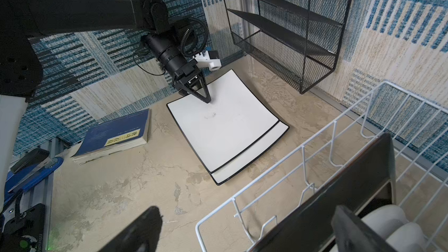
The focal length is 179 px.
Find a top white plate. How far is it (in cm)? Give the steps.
Position in the image: (227, 125)
Edges: (187, 140), (253, 95)
Apparent size = √((253 − 187)² + (140 − 95)²) = 80 px
True size ≈ 21.5 cm
Distance = focal length × true size ÷ apparent size = 179 × 21.5 ÷ 80 = 48.1 cm
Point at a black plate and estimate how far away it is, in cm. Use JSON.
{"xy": [312, 213], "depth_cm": 15.8}
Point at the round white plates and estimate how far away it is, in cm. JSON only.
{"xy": [389, 218], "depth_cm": 17.5}
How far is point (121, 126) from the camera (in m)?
0.53
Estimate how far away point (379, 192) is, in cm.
18.4
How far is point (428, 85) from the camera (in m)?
0.34
